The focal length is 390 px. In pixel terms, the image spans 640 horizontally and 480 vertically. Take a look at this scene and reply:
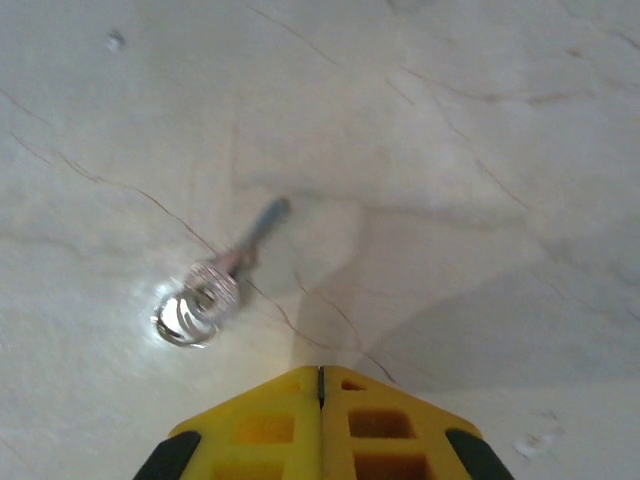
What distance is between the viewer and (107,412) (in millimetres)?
103

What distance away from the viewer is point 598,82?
3.23 inches

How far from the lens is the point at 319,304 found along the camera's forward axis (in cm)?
9.4

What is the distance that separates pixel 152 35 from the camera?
0.088 meters

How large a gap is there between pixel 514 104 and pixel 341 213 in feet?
0.144

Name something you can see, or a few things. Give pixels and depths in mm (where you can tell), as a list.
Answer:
- shiny split ring (196,303)
- key (258,226): 92 mm

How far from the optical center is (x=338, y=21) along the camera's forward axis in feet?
0.277

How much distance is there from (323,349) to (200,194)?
4.7 cm

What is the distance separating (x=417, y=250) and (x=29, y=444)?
116mm

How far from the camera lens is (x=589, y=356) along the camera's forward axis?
9.0 centimetres

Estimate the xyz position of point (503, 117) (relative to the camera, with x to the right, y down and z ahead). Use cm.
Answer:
(4.1, -2.7, 8.5)

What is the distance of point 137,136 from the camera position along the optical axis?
9.2 cm

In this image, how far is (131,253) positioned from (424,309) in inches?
2.83

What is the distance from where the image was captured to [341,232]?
0.091 metres

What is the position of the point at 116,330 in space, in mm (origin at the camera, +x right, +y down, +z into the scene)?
(-50, 23, 99)
